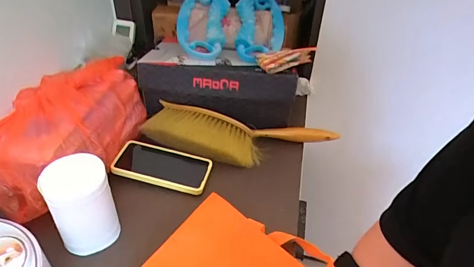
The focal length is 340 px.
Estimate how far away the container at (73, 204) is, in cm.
47.8
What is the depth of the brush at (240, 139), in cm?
66.8
